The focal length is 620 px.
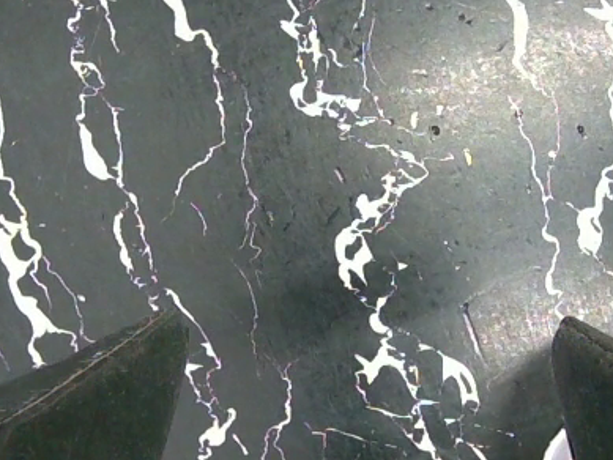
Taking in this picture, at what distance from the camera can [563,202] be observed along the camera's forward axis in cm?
26.4

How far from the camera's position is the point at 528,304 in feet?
0.881

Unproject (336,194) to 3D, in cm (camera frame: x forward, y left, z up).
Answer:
(27.8, -1.4, 1.6)

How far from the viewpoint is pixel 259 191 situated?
0.926 feet

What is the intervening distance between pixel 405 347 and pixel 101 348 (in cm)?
18.1

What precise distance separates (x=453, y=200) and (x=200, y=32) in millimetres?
134

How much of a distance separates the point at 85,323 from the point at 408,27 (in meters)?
0.199

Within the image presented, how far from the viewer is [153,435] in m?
0.132

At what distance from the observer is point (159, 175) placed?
288 mm

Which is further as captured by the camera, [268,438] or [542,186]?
[268,438]

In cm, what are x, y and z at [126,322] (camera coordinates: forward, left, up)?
(29.4, 8.2, -4.3)

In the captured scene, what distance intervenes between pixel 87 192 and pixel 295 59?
0.368 ft

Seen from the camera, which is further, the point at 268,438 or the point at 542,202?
the point at 268,438

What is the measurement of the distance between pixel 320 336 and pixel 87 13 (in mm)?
178

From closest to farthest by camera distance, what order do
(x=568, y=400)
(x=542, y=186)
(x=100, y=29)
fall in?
(x=568, y=400)
(x=542, y=186)
(x=100, y=29)

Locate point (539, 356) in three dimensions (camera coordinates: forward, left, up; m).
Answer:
(0.269, -0.106, -0.058)

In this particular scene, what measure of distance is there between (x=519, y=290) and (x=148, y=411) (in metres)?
0.189

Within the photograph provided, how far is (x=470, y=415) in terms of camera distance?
0.275 meters

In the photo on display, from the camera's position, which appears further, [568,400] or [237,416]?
[237,416]

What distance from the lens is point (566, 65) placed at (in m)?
0.261

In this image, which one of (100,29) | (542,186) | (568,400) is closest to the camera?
(568,400)

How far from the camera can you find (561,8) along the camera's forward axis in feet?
0.852

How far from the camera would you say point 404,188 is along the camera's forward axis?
0.273 metres
